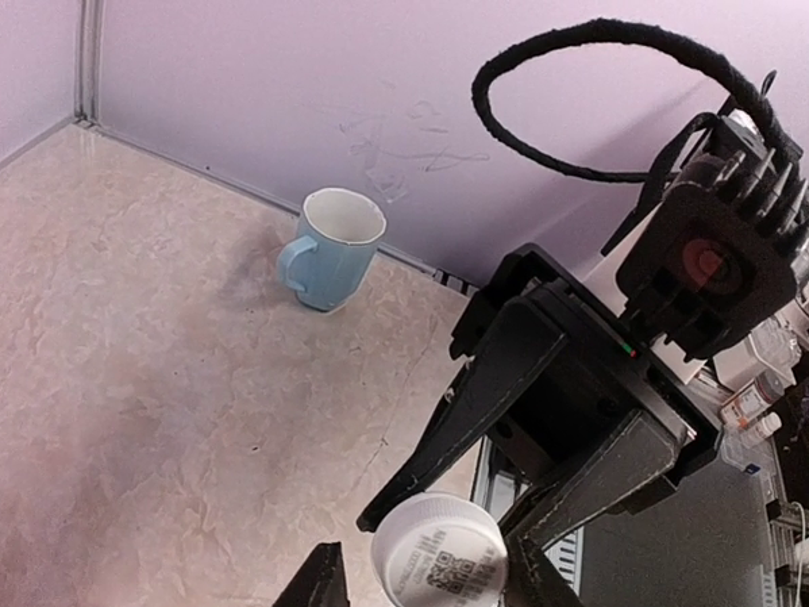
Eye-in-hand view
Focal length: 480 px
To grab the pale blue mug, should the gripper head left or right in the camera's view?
Left
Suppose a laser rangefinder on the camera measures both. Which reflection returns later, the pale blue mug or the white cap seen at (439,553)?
The pale blue mug
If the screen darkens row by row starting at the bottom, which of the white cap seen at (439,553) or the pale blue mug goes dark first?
The white cap
